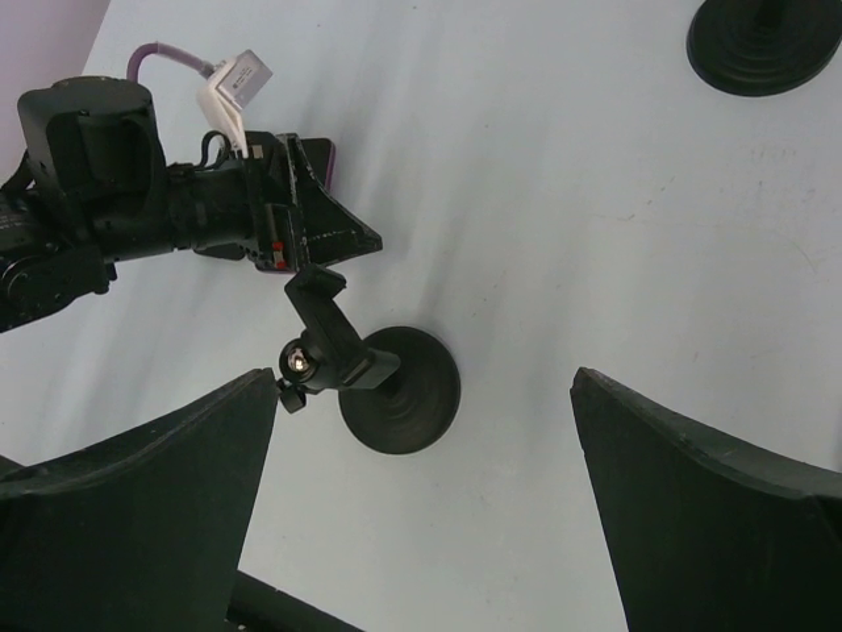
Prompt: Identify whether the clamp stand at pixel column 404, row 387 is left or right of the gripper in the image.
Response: Left, I think.

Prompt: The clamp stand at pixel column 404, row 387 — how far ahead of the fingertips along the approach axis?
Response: Around 0.157 meters forward.

